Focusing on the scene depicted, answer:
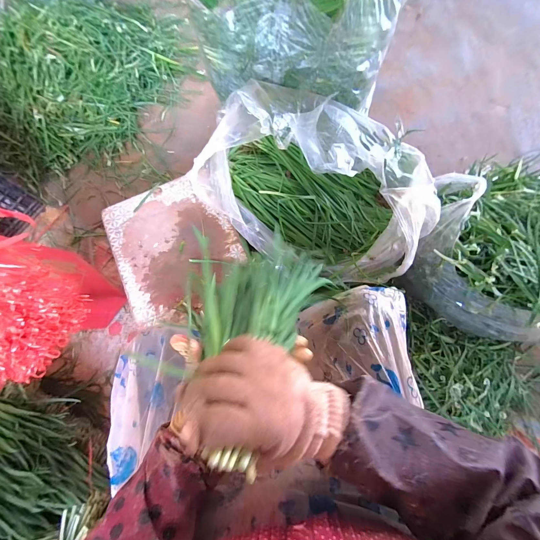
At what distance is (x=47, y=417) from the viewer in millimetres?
653

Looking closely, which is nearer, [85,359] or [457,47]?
[85,359]

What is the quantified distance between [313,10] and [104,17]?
89.4 cm

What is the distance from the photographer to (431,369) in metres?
0.733

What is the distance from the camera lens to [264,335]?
0.880ft

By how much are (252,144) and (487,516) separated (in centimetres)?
72.5

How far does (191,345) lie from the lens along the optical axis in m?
0.276

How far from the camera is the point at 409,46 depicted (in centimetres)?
110.5

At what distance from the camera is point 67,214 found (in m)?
0.953

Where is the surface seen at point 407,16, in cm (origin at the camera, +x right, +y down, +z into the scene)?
(62.6, -115.2, 115.8)

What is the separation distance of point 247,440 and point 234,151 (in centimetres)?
60.0

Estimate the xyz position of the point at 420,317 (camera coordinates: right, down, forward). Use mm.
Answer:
(481, 152, 811)

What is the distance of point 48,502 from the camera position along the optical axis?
1.791 feet

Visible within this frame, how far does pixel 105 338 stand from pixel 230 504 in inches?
29.91

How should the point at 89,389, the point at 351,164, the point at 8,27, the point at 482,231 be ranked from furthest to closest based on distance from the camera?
the point at 8,27 > the point at 89,389 > the point at 482,231 > the point at 351,164

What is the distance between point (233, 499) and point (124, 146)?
118.1cm

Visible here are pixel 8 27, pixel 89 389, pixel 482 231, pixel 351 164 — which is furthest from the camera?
pixel 8 27

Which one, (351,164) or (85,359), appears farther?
(85,359)

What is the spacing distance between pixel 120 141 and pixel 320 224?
0.905 metres

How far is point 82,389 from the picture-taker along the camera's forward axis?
771mm

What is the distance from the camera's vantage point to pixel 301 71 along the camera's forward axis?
2.108 feet

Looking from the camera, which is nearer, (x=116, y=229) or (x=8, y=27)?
(x=116, y=229)

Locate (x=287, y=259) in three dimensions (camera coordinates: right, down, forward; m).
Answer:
(0.046, -0.027, 0.665)
